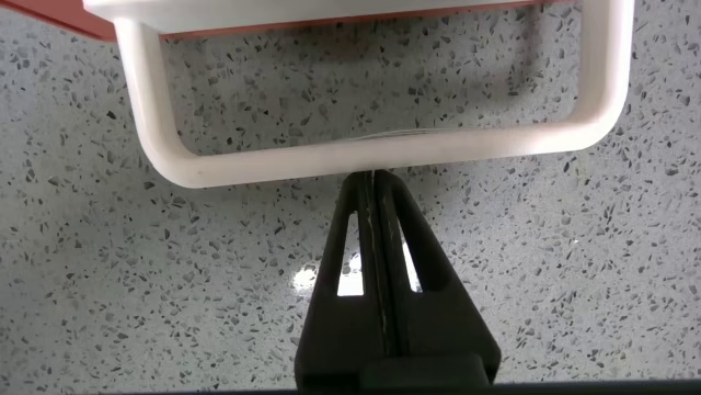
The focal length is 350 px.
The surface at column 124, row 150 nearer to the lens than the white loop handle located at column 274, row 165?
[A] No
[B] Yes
[A] No
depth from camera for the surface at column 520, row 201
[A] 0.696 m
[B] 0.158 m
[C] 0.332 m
[B] 0.158 m
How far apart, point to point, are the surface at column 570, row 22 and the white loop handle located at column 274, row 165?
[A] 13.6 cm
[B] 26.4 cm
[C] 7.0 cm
[A] 13.6 cm
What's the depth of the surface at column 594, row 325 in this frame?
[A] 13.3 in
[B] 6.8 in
[B] 6.8 in
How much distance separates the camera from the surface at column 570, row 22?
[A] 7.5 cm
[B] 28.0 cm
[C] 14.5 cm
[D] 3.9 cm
[C] 14.5 cm
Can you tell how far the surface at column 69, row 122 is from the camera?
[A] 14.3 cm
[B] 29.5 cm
[A] 14.3 cm
